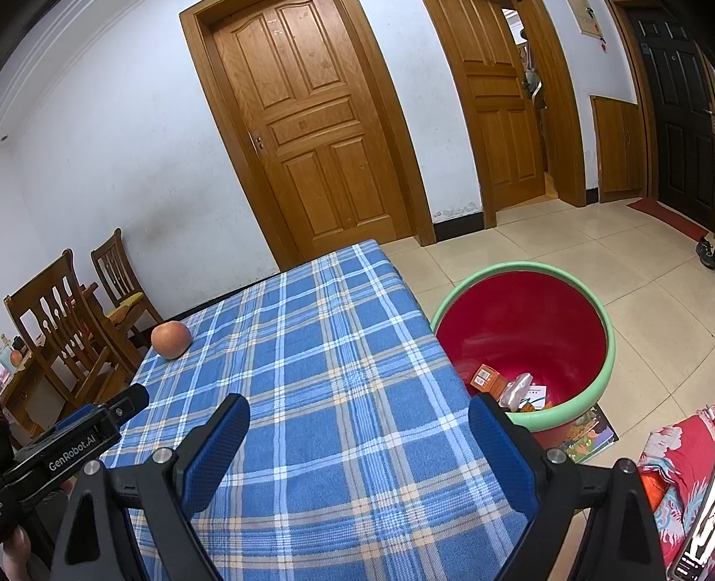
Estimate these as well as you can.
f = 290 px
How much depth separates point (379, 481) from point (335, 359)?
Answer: 5.3 in more distance.
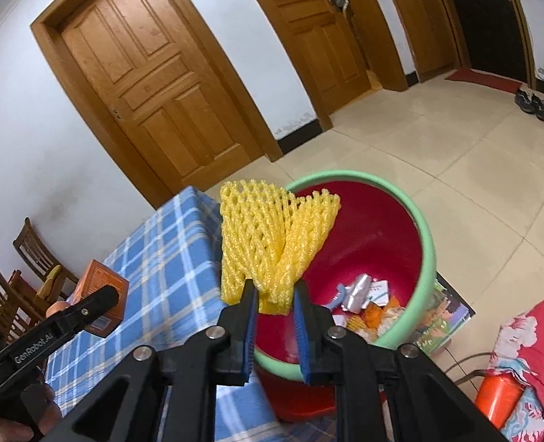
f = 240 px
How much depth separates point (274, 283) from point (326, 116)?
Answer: 58.8 in more distance.
